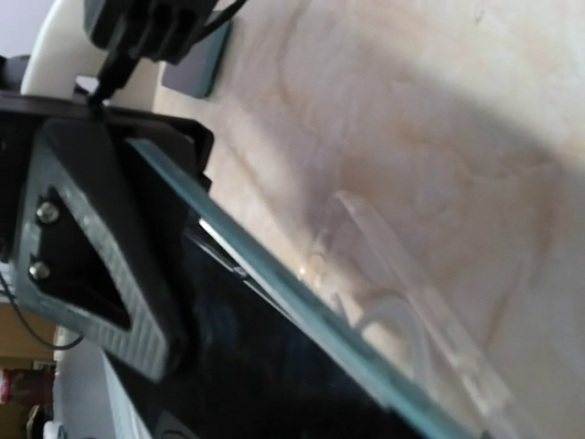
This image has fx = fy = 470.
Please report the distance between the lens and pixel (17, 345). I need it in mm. around 1480 mm
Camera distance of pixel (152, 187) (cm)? around 12.0 cm
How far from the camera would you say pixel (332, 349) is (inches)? around 2.9 in
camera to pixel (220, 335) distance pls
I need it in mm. around 97 mm
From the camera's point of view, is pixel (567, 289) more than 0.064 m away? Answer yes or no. yes
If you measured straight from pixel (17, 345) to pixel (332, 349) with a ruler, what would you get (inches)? around 69.1 in
